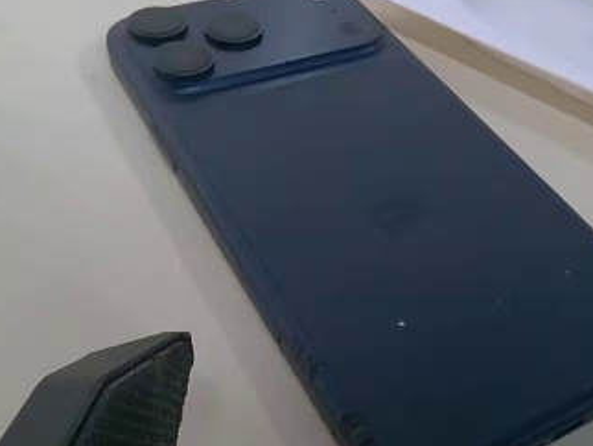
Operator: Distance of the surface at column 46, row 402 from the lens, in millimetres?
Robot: 75 mm
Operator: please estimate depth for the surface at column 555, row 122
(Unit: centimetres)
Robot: 19.5 cm
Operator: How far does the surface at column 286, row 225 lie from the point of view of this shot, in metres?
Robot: 0.147 m
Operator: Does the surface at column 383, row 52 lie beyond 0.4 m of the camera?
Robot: no
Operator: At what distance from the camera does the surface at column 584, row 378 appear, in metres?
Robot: 0.120 m
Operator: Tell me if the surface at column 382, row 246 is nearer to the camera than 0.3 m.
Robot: yes
